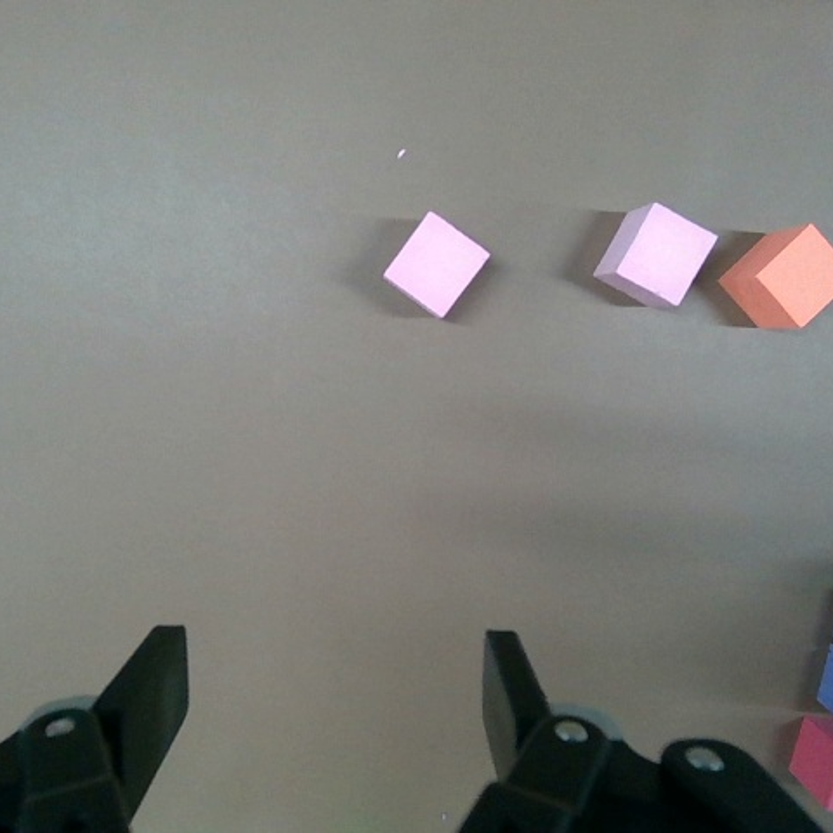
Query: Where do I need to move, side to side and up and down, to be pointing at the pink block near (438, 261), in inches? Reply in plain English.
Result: You point straight at the pink block near (438, 261) after moving 2.3 inches right and 6.3 inches up.
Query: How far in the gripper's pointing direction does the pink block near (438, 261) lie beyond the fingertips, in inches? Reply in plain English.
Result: The approach-axis offset between the TCP and the pink block near (438, 261) is 15.3 inches.
